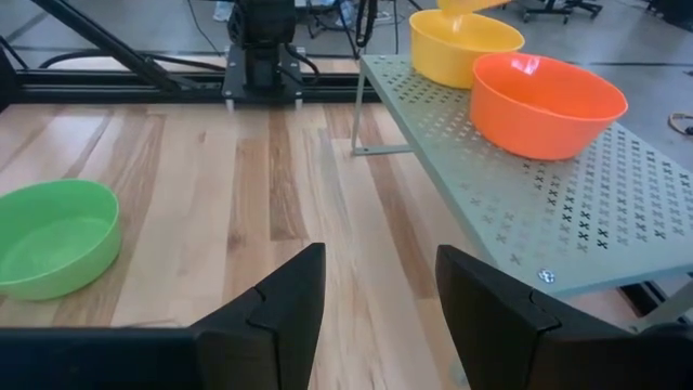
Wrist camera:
To get to the green bowl at 59,215 in this view, which way must the orange mini bowl at 545,85 slide, left or right?

left

To be placed on the orange mini bowl at 545,85, does the green bowl at 59,215 have to go down or up in the frame?

up

